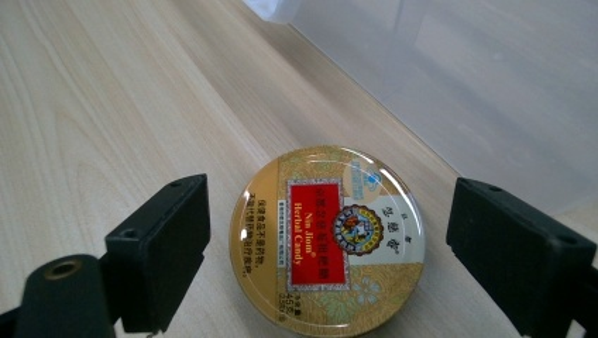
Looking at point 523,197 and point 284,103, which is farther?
point 284,103

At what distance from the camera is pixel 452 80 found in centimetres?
16.2

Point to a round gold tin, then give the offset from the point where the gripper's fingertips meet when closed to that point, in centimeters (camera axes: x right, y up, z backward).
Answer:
(327,234), offset (0.2, -1.5, 0.3)

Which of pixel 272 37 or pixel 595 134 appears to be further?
pixel 272 37

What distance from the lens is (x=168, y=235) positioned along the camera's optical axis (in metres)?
0.070

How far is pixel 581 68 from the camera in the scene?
16.0cm

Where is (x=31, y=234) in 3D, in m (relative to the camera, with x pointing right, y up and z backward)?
(-0.124, -0.030, -0.142)

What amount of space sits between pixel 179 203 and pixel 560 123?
17.4 centimetres

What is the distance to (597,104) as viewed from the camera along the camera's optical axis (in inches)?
5.89

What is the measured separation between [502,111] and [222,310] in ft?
0.527

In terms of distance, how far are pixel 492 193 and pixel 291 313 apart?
0.070 metres

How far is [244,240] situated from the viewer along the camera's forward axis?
0.364ft

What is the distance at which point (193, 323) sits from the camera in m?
0.121

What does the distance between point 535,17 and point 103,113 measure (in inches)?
9.93

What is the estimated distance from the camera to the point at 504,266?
0.074m

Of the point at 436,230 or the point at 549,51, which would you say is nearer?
the point at 436,230

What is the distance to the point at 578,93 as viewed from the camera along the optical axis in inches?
6.03

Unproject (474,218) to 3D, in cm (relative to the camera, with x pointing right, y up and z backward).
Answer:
(4.9, -1.4, -8.4)
